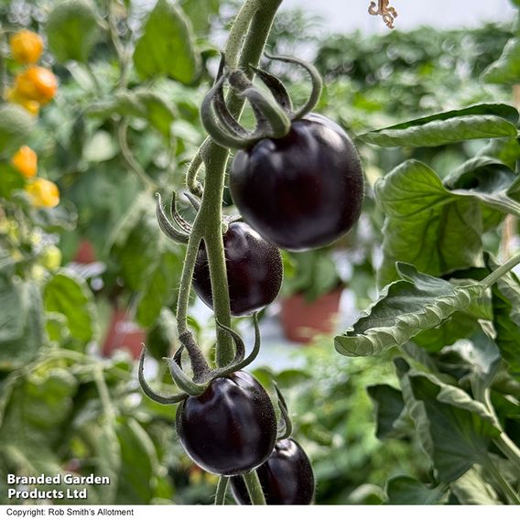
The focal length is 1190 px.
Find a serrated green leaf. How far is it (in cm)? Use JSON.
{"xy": [449, 127], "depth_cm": 47.3}
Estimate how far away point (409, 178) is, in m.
0.505
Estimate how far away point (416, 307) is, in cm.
41.4
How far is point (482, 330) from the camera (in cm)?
55.6
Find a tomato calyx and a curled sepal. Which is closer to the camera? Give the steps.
Tomato calyx: at (200, 365), depth ≈ 38.1 cm
Curled sepal: at (215, 124), depth ≈ 32.8 cm
Comparison: 32.8 < 38.1
Closer: curled sepal
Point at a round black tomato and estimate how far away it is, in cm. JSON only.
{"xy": [299, 185], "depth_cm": 32.7}
